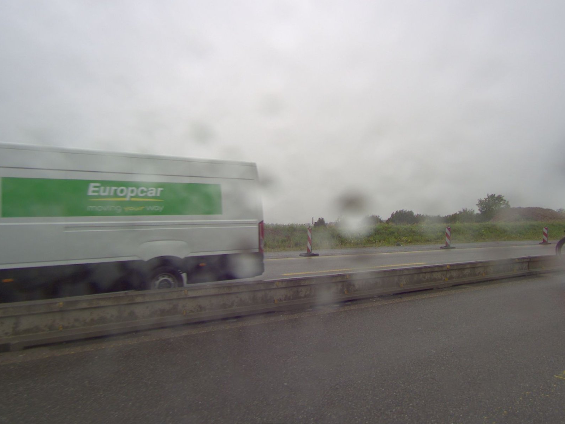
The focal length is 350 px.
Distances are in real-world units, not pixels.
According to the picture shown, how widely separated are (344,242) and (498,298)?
48.4 feet

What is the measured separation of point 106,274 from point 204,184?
2.19 metres

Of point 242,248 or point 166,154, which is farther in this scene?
point 242,248

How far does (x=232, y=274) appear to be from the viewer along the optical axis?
6.52 metres

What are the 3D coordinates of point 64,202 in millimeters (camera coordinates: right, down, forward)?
(-3308, -130, 5210)

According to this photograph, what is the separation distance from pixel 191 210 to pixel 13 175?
2619 millimetres

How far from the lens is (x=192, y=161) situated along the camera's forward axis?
6327 mm

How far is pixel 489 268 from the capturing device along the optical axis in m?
9.16

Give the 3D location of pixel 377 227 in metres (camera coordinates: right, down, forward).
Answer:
(7.95, 1.24, 29.37)

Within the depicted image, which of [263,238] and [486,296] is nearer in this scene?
[263,238]

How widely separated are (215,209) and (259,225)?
3.08 ft

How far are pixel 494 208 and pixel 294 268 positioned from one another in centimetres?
516

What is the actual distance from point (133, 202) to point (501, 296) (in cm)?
822

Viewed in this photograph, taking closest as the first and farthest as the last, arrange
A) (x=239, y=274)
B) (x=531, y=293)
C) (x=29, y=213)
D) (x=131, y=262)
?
(x=29, y=213), (x=131, y=262), (x=239, y=274), (x=531, y=293)

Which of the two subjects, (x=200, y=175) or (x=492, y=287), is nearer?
(x=200, y=175)

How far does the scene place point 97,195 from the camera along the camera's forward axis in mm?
5445

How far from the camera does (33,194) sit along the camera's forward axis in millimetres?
5013

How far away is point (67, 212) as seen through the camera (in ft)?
17.2

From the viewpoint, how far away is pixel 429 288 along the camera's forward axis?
25.5ft

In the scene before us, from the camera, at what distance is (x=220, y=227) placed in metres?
6.45

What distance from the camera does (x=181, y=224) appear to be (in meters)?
6.09

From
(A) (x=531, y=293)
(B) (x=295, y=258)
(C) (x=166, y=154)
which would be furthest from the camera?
(A) (x=531, y=293)

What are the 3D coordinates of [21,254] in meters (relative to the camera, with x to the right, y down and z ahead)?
(-3.72, 0.58, 4.87)
